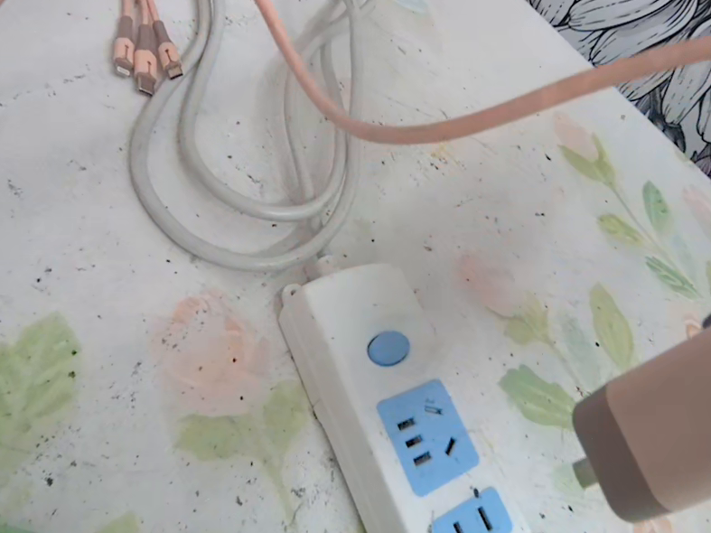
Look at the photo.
Identify the one closer to the camera: the spot at pixel (362, 281) or the spot at pixel (415, 531). the spot at pixel (415, 531)
Say how much deeper the white power strip at (429, 462) sits than the spot at pixel (709, 416). Measure in m. Approximately 0.11 metres.
Give me the depth of the spot at pixel (175, 44). Measure in m. Looks like 0.32 metres.
the depth at the spot at pixel (125, 391)? Measure in m. Estimated at 0.22 metres.
For this photo, is the spot at pixel (9, 433) or the spot at pixel (351, 208) closer to the camera? The spot at pixel (9, 433) sits closer.
